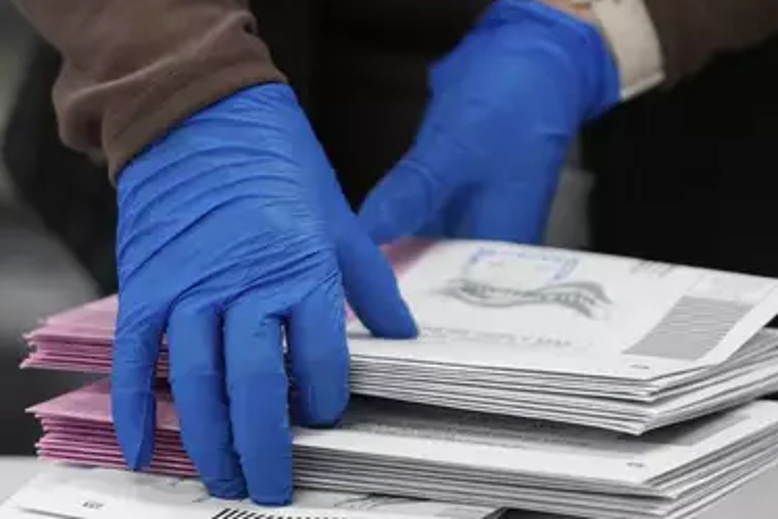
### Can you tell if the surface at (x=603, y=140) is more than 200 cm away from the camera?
no

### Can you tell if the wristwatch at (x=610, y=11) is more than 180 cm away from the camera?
no

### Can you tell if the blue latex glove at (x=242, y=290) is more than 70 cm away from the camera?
yes

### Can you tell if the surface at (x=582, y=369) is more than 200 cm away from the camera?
no

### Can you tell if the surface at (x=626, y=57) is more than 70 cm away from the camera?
yes

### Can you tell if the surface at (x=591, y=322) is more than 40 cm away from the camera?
yes

